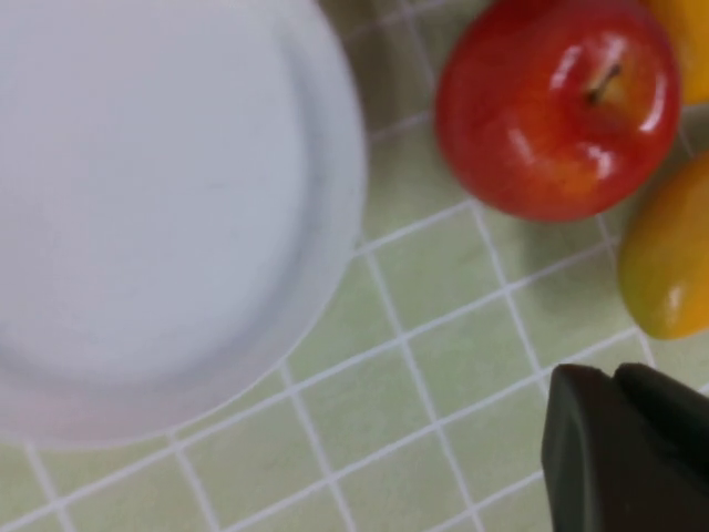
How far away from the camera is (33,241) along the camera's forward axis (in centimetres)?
24.2

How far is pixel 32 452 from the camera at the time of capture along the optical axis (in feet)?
0.816

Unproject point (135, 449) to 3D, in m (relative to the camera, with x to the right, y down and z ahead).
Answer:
(-0.081, 0.066, 0.254)

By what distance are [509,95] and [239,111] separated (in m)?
0.100

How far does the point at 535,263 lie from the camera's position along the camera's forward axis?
0.272 metres

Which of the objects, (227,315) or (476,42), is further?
(227,315)

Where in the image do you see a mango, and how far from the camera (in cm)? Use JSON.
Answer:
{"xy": [665, 261], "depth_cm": 24.1}

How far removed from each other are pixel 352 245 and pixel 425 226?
30 millimetres

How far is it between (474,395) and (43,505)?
0.558 feet

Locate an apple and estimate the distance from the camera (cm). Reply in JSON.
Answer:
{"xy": [556, 105], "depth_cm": 20.4}

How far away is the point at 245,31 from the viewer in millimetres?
248

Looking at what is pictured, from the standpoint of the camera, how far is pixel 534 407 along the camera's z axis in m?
0.277

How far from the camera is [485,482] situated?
27.6 cm

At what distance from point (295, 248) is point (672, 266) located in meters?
0.136

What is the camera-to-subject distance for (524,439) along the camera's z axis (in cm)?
27.7

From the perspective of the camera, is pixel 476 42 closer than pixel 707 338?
Yes

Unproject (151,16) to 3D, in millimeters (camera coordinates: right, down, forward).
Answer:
(-71, -93, 242)

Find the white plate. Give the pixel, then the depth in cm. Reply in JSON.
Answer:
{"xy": [145, 200], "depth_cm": 24.6}

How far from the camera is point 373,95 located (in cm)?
25.9

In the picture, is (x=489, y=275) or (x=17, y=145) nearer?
(x=17, y=145)
